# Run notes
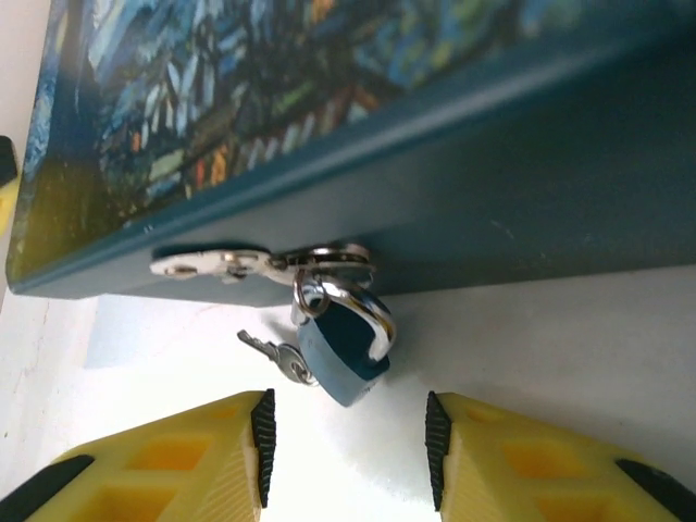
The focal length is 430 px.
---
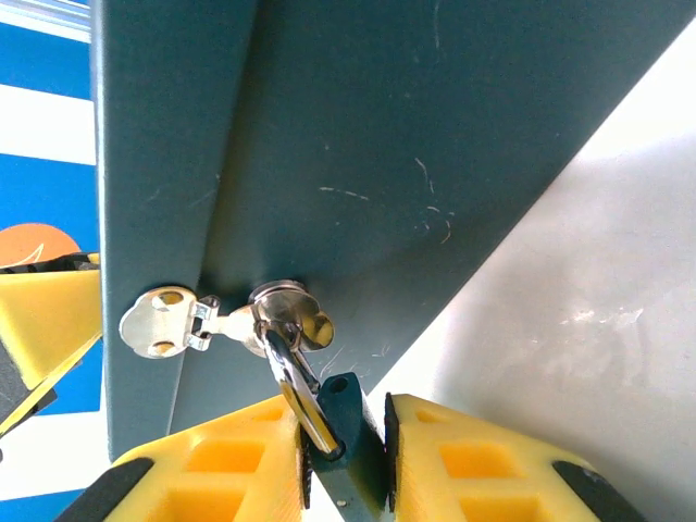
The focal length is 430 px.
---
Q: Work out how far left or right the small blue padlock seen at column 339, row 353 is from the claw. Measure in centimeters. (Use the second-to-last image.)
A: 0.3 cm to the left
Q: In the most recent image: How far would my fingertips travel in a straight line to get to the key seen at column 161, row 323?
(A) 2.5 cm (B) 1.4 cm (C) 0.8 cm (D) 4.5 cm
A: D
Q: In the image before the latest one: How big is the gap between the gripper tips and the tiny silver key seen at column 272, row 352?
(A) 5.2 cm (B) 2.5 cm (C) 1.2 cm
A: A
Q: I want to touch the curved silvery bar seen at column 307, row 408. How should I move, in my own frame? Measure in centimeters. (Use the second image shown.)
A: 0.8 cm to the left; 1.7 cm up; 1.5 cm back
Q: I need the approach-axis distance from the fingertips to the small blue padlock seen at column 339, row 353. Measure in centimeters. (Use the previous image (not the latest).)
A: 0.5 cm
